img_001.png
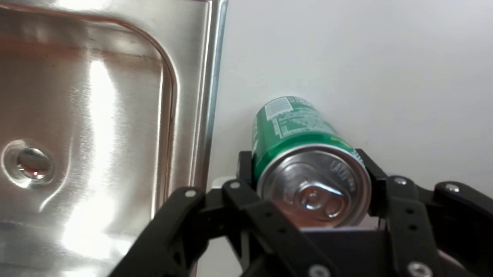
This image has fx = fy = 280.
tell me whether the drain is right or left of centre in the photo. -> Left
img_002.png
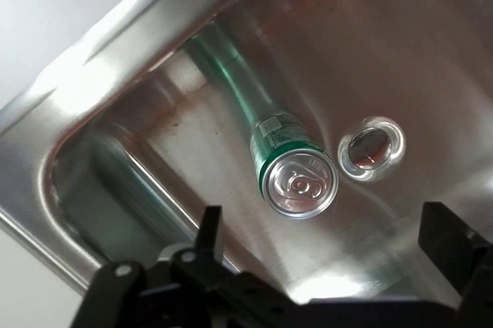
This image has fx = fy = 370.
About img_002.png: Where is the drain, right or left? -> Right
